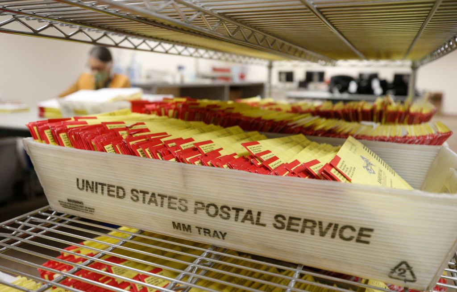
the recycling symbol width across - 32 millimeters
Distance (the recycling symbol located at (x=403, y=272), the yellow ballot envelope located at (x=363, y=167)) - 146 millimeters
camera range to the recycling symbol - 557 millimeters
